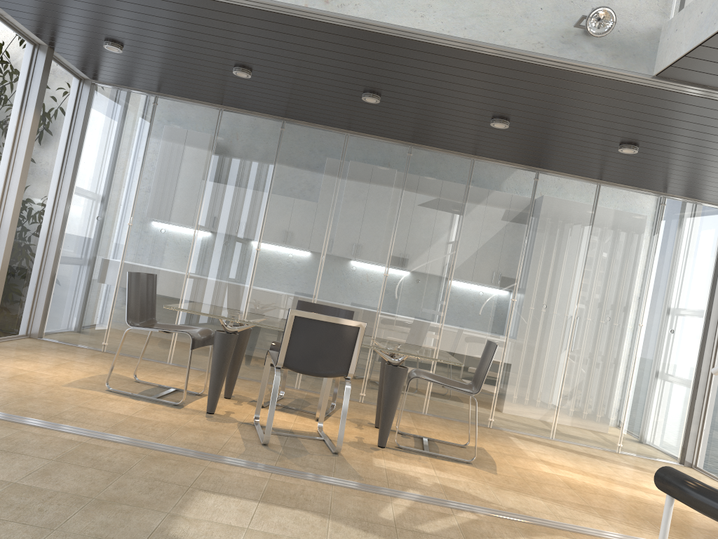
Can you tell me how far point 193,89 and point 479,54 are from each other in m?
3.16

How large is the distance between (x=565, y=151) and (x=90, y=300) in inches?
191

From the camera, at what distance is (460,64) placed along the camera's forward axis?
4.06 metres

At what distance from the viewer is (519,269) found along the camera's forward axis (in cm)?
636

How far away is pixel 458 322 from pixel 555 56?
3261 mm

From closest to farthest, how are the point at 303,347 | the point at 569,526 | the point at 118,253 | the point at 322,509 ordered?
the point at 322,509
the point at 569,526
the point at 303,347
the point at 118,253

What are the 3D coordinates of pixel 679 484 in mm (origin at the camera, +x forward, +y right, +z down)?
(2252, 1159, 778)

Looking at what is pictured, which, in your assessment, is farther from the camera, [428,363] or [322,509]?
[428,363]

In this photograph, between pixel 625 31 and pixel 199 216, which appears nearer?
pixel 625 31

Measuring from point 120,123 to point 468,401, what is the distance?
14.9ft

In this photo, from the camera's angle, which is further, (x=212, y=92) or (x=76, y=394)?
(x=212, y=92)

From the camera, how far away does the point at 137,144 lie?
637cm

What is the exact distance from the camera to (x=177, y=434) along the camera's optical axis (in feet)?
13.0

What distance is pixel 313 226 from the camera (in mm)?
6397

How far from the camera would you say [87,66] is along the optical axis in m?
5.87

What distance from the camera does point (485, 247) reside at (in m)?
6.40

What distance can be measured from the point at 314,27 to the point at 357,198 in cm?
262

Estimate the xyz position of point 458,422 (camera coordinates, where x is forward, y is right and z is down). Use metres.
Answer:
(6.28, 1.00, 1.55)

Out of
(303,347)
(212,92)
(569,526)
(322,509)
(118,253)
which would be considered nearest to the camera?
(322,509)

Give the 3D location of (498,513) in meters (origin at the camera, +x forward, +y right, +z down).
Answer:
(3.63, 0.82, 1.42)

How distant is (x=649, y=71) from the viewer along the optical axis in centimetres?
366

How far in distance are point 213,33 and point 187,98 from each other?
2110mm

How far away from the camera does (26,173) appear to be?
5538mm
